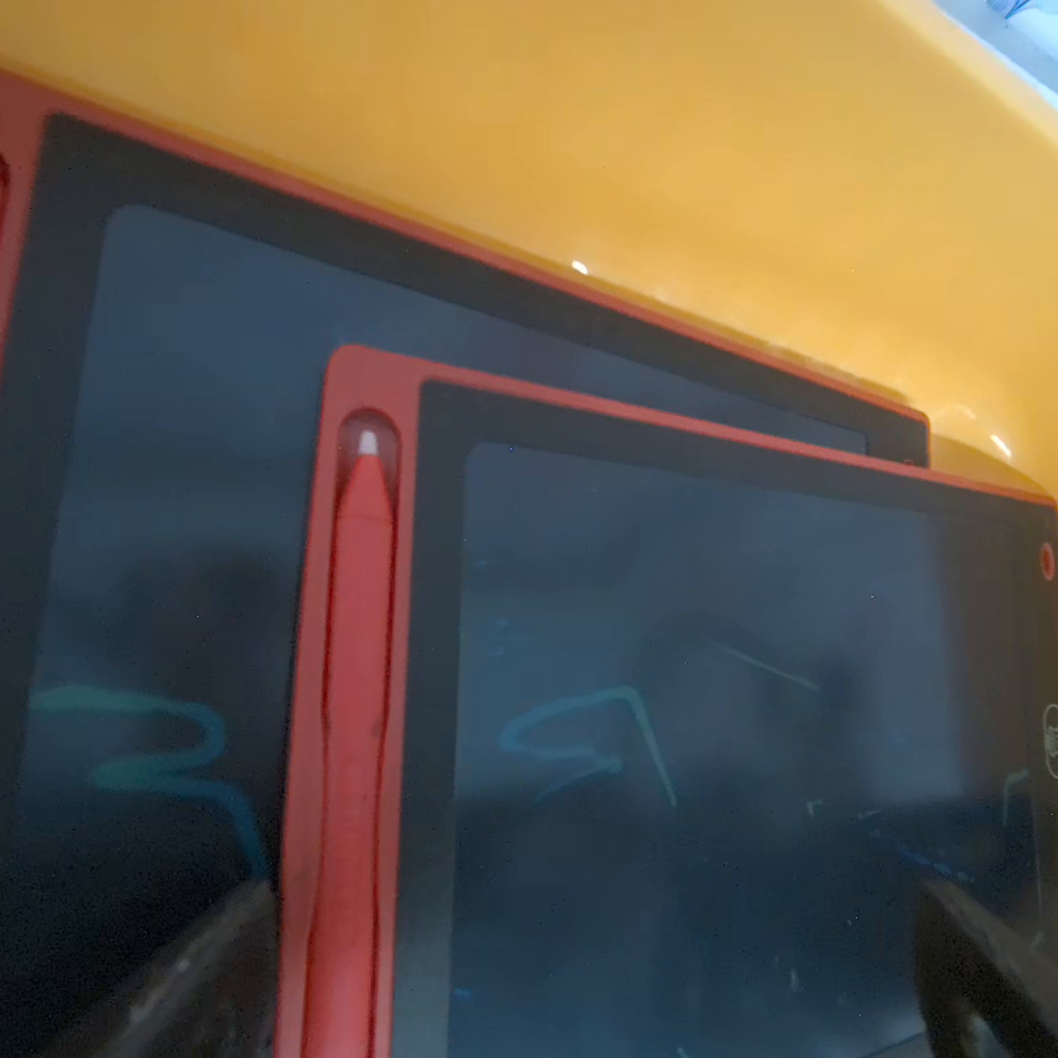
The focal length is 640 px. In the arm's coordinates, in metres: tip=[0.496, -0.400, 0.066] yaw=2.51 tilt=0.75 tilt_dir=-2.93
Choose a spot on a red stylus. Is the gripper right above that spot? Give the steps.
Red stylus: at (339, 980)
Going straight down, the gripper lands at: (533, 868)
Error right in the picture ≈ -0.033 m
Error up in the picture ≈ -0.009 m
Picture right, in the arm's axes = (cos(yaw), sin(yaw)) = (cos(2.51), sin(2.51)) = (-0.807, 0.590)
Picture up, in the arm's axes = (-sin(yaw), cos(yaw)) = (-0.590, -0.807)
Move = error right × picture right + error up × picture up = -0.033 × (-0.807, 0.590) + (-0.009) × (-0.590, -0.807) = (0.032, -0.012) m
New position = tip + move = (0.496, -0.400) + (0.032, -0.012) = (0.528, -0.412) m
Length of the move = √(0.032² + (-0.012)²) = 0.034 m
Lined up (within 0.02 m)? 0.034 ≥ 0.02, so no
